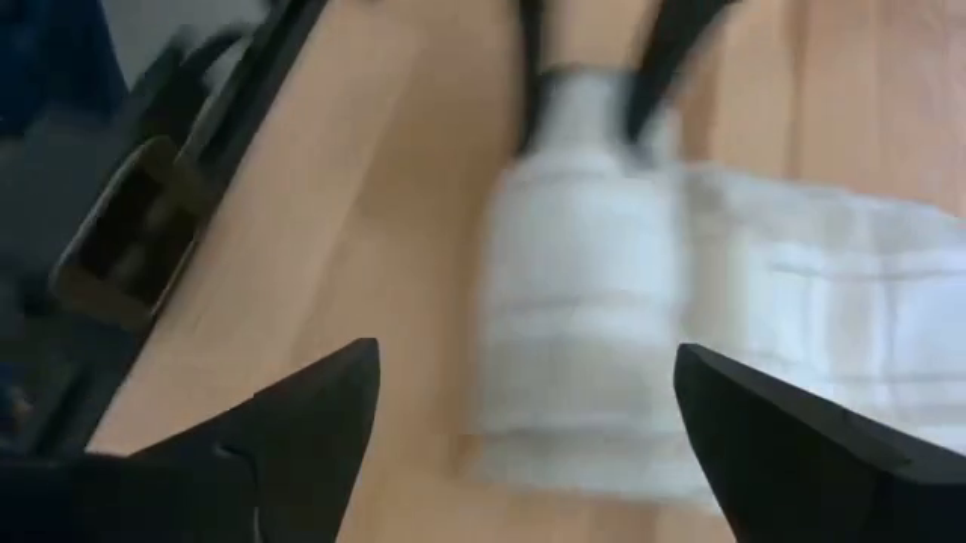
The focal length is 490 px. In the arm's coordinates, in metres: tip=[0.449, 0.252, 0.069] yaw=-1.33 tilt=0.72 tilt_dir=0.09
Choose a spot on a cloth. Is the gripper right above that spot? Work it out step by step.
Cloth: pixel (655, 251)
Spot straight below the gripper: (492, 389)
Offset right in the image ≈ 0.056 m
Offset up in the image ≈ 0.048 m
Image right, in the arm's axes = (cos(yaw), sin(yaw)) = (cos(-1.33), sin(-1.33)) = (0.238, -0.971)
Image up, in the arm's axes = (-sin(yaw), cos(yaw)) = (0.971, 0.238)
Move = offset right · image right + offset up · image up = 0.056 · (0.238, -0.971) + 0.048 · (0.971, 0.238) = (0.060, -0.043) m
Target = tip + move = (0.449, 0.252) + (0.060, -0.043) = (0.509, 0.209) m
Length of the move = √(0.060² + (-0.043)²) = 0.074 m
Lined up (within 0.02 m)? 0.074 ≥ 0.02, so no
